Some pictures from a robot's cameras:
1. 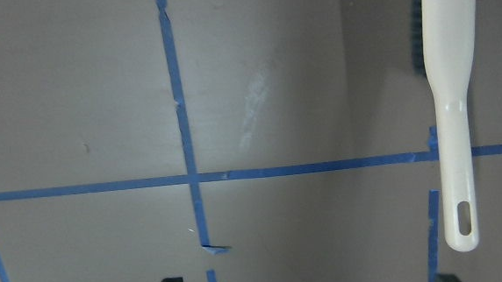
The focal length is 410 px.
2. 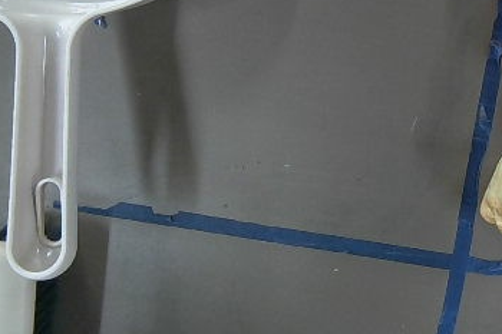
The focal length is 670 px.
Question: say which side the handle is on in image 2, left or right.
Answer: left

